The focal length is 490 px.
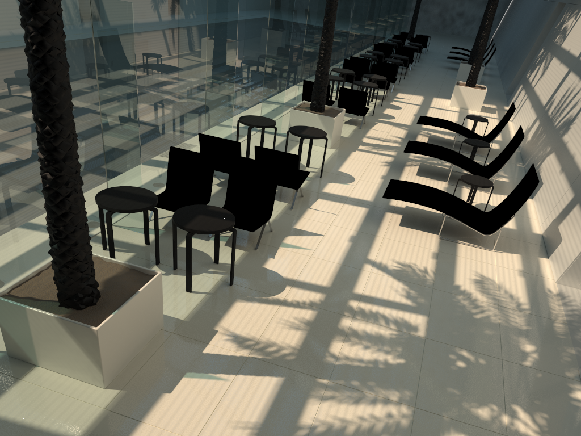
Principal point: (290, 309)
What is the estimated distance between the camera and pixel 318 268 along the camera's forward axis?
6412 millimetres

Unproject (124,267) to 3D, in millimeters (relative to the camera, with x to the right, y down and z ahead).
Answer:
(-1589, -406, 4736)

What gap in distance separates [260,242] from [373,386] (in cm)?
294

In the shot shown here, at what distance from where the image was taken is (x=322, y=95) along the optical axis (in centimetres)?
1061

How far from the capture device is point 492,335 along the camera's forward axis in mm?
5630

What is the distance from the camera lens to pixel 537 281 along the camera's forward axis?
6.86 m

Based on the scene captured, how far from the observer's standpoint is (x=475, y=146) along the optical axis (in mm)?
10502

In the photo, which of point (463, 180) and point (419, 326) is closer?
point (419, 326)

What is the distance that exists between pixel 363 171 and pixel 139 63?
487cm

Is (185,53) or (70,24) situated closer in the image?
(70,24)

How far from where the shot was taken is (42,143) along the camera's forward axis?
11.1 feet

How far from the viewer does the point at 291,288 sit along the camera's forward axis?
5943mm

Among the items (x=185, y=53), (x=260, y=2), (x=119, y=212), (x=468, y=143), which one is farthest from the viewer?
(x=468, y=143)

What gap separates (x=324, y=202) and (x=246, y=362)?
4.28m

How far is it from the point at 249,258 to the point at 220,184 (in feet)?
8.20

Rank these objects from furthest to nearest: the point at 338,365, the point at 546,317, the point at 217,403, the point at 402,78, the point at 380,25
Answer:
the point at 380,25
the point at 402,78
the point at 546,317
the point at 338,365
the point at 217,403

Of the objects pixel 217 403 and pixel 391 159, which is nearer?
pixel 217 403

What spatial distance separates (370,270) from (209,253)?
6.95ft

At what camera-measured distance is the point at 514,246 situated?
7717 mm

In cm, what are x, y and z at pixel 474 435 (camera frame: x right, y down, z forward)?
(161, 110, 434)

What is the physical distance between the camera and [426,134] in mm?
12779

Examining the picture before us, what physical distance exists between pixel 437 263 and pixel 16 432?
546 cm

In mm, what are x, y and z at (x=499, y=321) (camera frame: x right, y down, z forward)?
(2500, 131, 5914)
